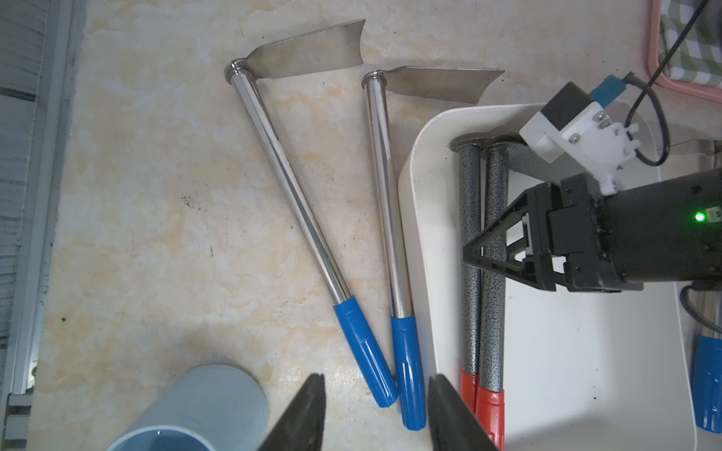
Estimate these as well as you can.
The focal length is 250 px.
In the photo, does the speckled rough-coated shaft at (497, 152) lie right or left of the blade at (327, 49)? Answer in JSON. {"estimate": "right"}
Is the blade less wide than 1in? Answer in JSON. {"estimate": false}
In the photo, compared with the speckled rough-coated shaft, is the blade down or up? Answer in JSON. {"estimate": "up"}
